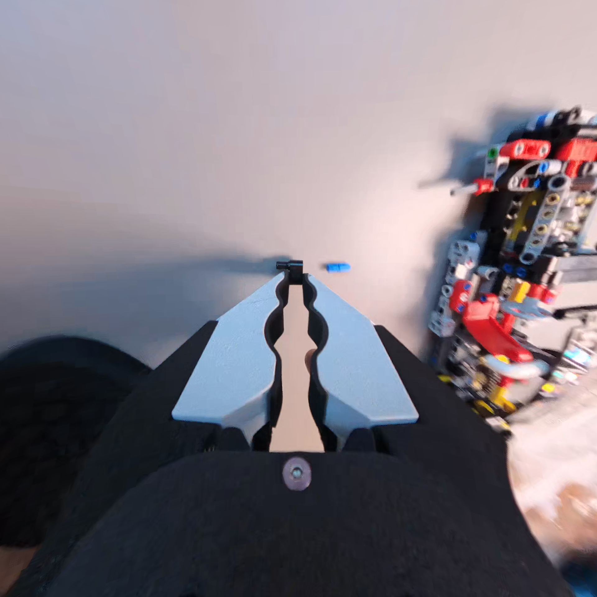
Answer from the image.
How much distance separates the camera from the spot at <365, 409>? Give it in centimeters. About 6.6 cm.
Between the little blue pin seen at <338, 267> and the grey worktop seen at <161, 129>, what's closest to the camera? The grey worktop.
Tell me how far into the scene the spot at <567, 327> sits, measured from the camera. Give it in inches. About 9.5 in.
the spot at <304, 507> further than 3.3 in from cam No.
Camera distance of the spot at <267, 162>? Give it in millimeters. About 133 mm.
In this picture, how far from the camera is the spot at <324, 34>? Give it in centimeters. About 11.7 cm.
